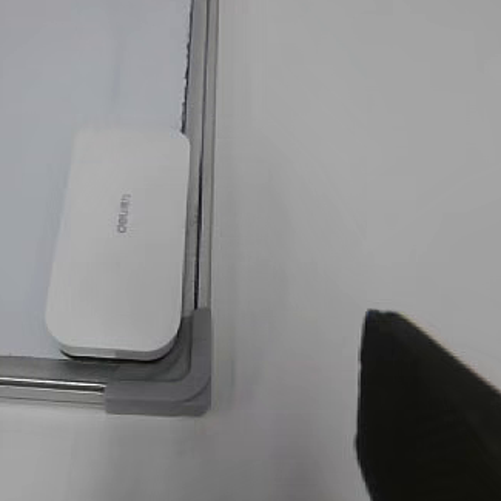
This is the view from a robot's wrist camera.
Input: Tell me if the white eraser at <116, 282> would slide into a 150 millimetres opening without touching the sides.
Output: yes
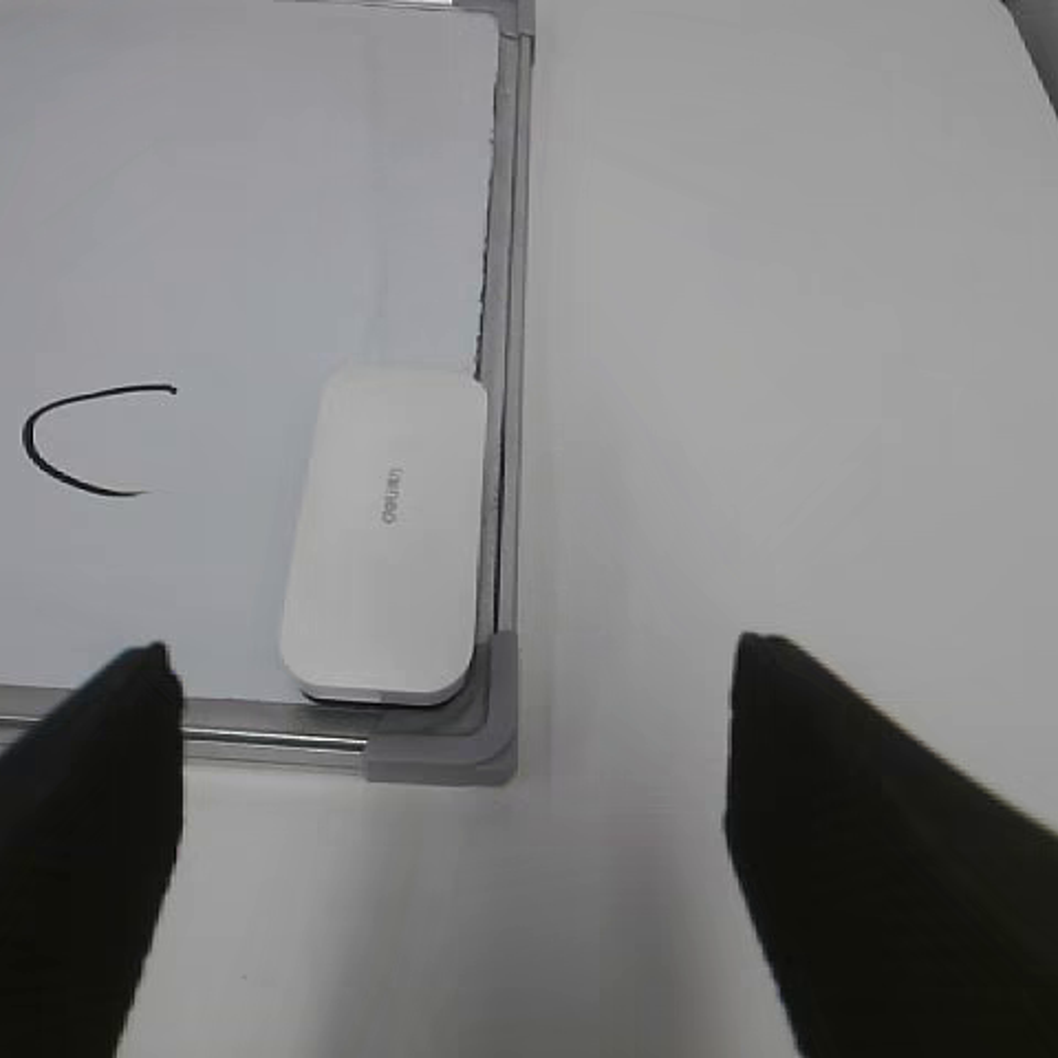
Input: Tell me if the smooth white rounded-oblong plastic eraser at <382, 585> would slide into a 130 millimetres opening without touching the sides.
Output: yes
